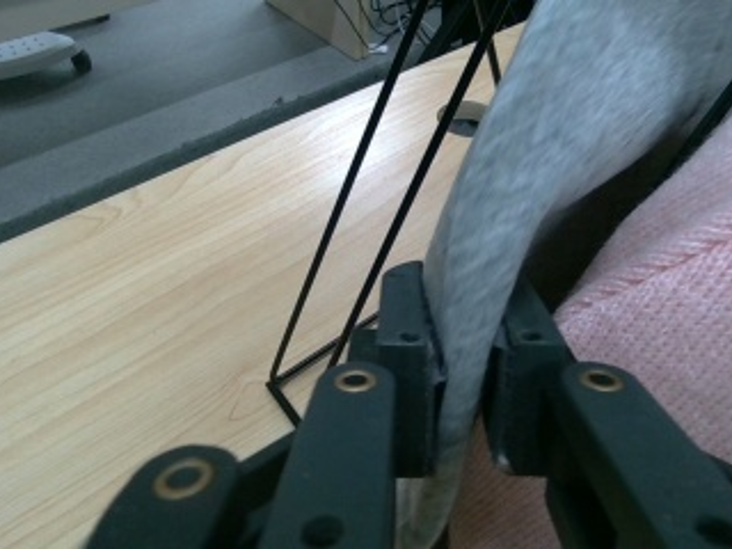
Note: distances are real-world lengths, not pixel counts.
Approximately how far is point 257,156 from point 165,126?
1.148 metres

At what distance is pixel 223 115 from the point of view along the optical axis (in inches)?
54.93

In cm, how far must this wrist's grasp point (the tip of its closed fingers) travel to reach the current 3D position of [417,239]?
19.8

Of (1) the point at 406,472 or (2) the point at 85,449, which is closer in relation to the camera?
(1) the point at 406,472

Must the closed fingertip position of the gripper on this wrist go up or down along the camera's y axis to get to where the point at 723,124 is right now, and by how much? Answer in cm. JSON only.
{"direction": "up", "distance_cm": 3.2}

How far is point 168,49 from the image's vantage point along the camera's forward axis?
1624mm

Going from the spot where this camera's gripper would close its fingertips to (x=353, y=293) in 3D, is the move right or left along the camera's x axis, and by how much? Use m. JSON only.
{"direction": "left", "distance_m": 0.024}

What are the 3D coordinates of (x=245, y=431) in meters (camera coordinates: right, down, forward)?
(-0.055, 0.073, 0.233)

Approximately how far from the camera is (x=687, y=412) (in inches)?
3.12

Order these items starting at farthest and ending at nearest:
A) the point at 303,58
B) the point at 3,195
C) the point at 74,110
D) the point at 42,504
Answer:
the point at 303,58, the point at 74,110, the point at 3,195, the point at 42,504

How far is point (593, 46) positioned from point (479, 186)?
0.031m

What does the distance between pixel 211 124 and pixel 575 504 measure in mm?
1446

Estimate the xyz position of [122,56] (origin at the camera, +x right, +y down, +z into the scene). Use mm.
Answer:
(-760, -684, 1598)

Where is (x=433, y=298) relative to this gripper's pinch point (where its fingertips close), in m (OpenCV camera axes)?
(-0.005, -0.003, -0.024)

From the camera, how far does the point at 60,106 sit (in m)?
1.433

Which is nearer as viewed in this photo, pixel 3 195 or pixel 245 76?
pixel 3 195

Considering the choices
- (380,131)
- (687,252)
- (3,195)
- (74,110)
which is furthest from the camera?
(74,110)

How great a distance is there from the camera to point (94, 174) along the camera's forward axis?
4.107ft

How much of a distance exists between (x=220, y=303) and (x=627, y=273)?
0.763ft

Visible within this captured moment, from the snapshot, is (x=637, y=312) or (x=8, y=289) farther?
(x=8, y=289)

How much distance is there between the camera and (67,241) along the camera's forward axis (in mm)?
313

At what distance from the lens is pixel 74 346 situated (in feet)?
0.870

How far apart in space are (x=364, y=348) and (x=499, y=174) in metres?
0.037

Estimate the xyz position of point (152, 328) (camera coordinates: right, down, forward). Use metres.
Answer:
(-0.113, 0.029, 0.271)

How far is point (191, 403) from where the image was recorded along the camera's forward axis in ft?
0.797

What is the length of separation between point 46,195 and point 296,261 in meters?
1.166

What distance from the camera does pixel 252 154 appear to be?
364mm
